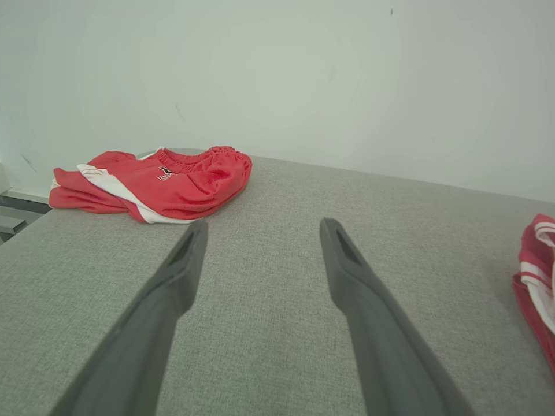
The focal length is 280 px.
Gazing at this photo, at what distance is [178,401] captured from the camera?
159 millimetres

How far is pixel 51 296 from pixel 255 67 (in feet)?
1.726

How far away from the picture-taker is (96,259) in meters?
0.243

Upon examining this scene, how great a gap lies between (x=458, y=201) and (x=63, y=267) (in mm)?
480

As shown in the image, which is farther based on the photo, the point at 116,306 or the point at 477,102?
the point at 477,102

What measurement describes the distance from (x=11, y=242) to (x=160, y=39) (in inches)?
19.15

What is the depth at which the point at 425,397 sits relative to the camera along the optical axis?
50mm

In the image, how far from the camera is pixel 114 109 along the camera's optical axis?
63.9 centimetres

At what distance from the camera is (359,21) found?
51.7 cm

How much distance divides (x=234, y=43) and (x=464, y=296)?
56.4 cm

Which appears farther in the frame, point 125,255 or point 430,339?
point 125,255

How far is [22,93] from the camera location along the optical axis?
0.647m

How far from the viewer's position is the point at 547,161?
0.588 m

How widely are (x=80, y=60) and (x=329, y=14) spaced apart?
54.1 cm

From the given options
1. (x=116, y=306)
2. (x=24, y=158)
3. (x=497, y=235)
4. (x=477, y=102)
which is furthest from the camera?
(x=24, y=158)

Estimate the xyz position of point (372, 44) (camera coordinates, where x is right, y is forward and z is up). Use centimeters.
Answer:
(17.6, 53.2, 30.2)

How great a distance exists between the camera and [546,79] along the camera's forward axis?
20.64 inches

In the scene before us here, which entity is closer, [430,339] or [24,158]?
[430,339]

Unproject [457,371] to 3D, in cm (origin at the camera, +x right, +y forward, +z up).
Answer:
(12.4, 18.8, -11.2)

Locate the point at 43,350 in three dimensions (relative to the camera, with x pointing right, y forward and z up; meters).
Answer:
(-0.159, 0.171, -0.097)

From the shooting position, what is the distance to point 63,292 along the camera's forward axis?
21.1cm

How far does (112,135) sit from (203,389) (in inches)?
26.94

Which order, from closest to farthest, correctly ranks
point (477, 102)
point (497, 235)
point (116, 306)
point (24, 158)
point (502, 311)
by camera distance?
point (116, 306) < point (502, 311) < point (497, 235) < point (477, 102) < point (24, 158)
